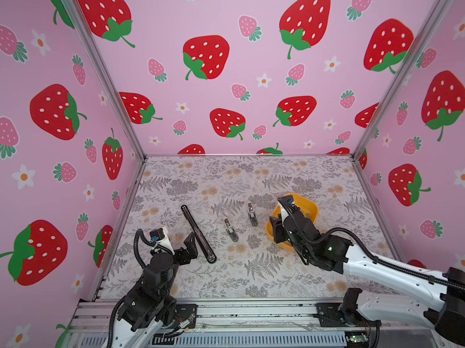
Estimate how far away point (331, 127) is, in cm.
114.5
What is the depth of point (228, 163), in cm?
120.5
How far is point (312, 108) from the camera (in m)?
1.059
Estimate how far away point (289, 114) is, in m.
1.084
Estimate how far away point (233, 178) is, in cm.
114.5
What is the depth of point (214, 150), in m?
1.258
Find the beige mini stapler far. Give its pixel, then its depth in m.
(251, 214), 0.987 m
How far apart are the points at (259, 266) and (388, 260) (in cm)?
47.6
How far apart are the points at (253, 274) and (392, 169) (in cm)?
74.9
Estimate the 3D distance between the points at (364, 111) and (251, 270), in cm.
89.4
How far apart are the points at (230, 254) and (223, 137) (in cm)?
58.9
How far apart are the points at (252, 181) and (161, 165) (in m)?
0.493
